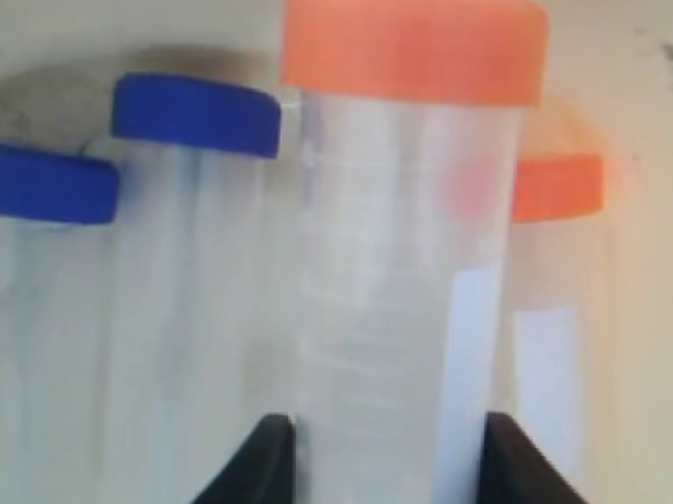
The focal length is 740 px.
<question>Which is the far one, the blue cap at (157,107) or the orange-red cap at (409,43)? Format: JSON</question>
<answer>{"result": "blue cap"}</answer>
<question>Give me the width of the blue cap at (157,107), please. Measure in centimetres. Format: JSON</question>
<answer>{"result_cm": 1.3}</answer>
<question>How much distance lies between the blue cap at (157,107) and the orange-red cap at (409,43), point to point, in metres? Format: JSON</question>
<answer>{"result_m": 0.074}</answer>
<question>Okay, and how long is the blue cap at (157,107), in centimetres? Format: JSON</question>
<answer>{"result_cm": 3.2}</answer>
